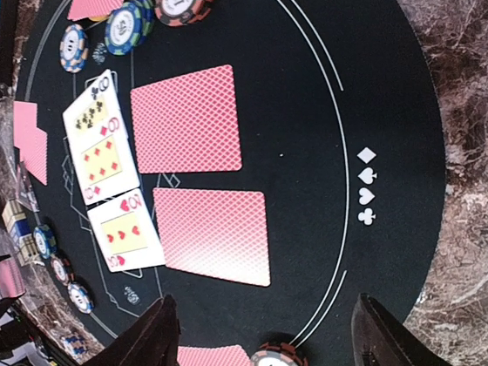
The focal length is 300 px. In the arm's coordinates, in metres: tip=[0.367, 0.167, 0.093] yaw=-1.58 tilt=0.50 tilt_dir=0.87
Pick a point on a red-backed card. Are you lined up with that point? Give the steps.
Red-backed card: pixel (212, 230)
Spot straight below the gripper: (318, 238)
Offset right in the picture ≈ -0.070 m
Offset up in the picture ≈ -0.006 m (measured in the arm's xy plane; from this camera angle, the point appears above the landing spot)
Picture right, in the arm's axes = (cos(yaw), sin(yaw)) = (cos(-1.58), sin(-1.58)) = (-0.009, -1.000)
Picture up, in the arm's axes = (-sin(yaw), cos(yaw)) = (1.000, -0.009)
Move = offset right × picture right + offset up × picture up = -0.070 × (-0.009, -1.000) + (-0.006) × (1.000, -0.009) = (-0.005, 0.070) m
Target = tip + move = (0.367, 0.167) + (-0.005, 0.070) = (0.362, 0.237) m
Distance to move = √((-0.005)² + 0.070²) = 0.070 m
Lined up (within 0.02 m)? 0.070 ≥ 0.02, so no
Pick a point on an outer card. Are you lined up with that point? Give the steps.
Outer card: pixel (122, 226)
Spot straight below the gripper: (318, 238)
Offset right in the picture ≈ -0.164 m
Offset up in the picture ≈ -0.019 m (measured in the arm's xy plane; from this camera angle, the point appears above the landing spot)
Picture right, in the arm's axes = (cos(yaw), sin(yaw)) = (cos(-1.58), sin(-1.58)) = (-0.009, -1.000)
Picture up, in the arm's axes = (-sin(yaw), cos(yaw)) = (1.000, -0.009)
Move = offset right × picture right + offset up × picture up = -0.164 × (-0.009, -1.000) + (-0.019) × (1.000, -0.009) = (-0.018, 0.164) m
Target = tip + move = (0.367, 0.167) + (-0.018, 0.164) = (0.349, 0.331) m
Distance to move = √((-0.018)² + 0.164²) = 0.165 m
Lined up (within 0.02 m)? 0.165 ≥ 0.02, so no
